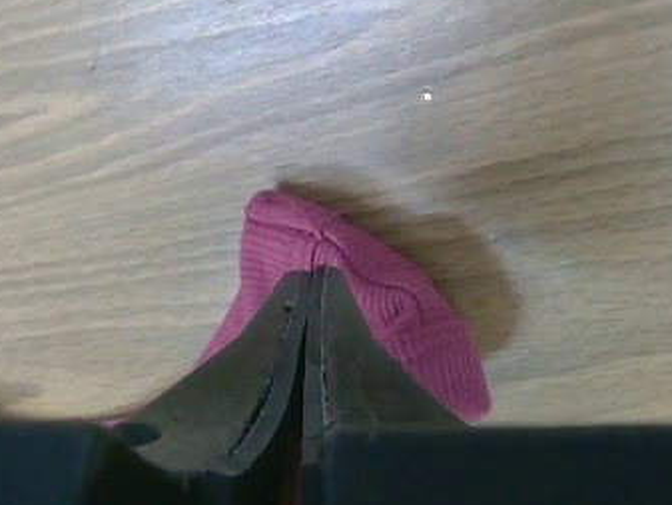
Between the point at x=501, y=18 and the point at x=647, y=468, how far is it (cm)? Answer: Best guess: 13.7 centimetres.
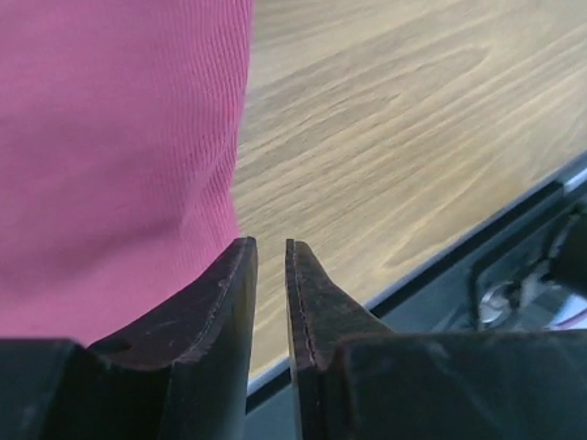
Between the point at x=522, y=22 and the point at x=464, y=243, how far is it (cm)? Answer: Best guess: 13.7 centimetres.
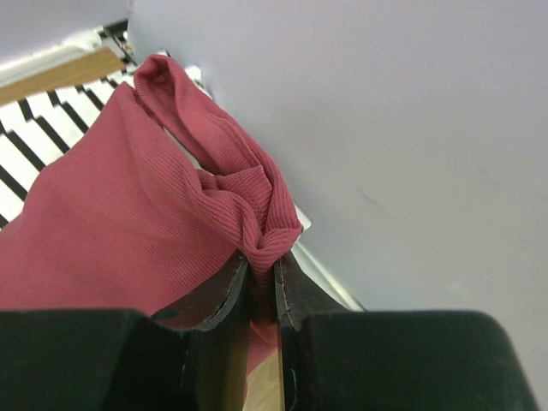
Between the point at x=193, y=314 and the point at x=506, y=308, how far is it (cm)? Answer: Best guess: 23.5 centimetres.
